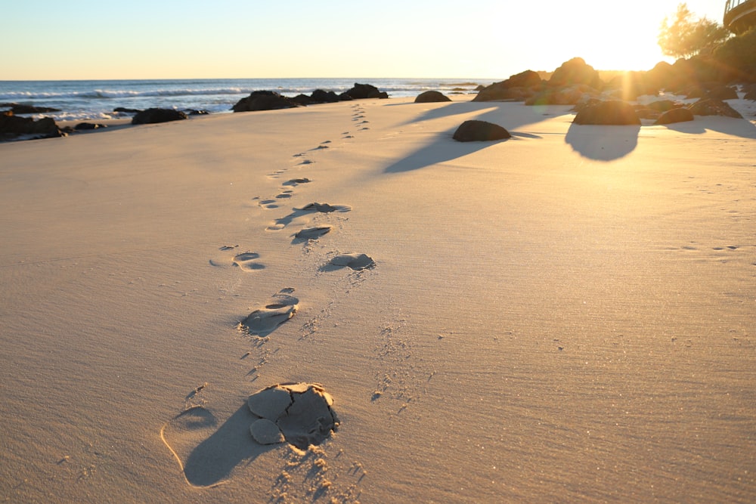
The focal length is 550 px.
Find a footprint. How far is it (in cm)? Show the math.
Position in the image: (210, 444)
Edges: (162, 441), (269, 448)
Size in the image = sqrt((269 - 162)**2 + (448 - 441)**2) = 107 px
True size ~ 17.0 cm
Distance = focal length * true size / size in the image = 550 * 17.0 / 107 = 87.4 cm
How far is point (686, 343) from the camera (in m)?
1.027
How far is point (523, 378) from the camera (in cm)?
96.9
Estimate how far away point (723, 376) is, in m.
0.955
